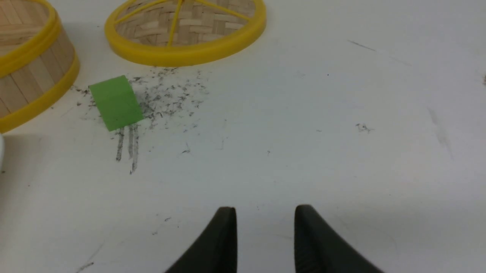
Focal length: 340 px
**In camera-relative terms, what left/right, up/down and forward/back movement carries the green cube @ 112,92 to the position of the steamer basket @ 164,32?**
Right: 0.9in, up: 3.5in, forward: 4.0in

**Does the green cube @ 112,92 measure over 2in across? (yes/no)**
No

